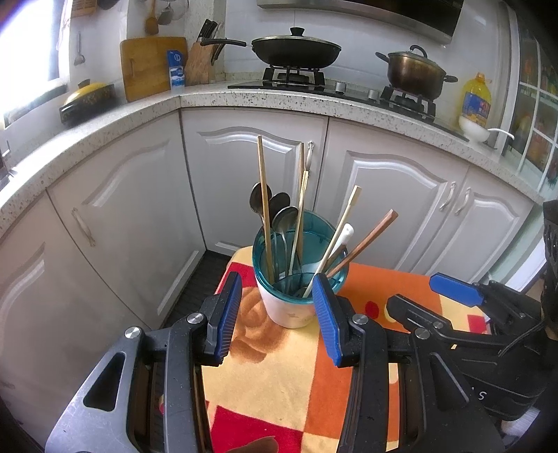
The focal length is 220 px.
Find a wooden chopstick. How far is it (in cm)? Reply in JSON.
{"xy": [392, 214], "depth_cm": 20.2}
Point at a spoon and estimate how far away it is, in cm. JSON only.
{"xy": [279, 200], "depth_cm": 26.0}
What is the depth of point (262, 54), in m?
0.558
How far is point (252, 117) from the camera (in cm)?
52.7
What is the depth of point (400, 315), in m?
0.120
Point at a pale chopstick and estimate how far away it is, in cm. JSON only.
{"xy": [268, 252], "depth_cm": 27.2}
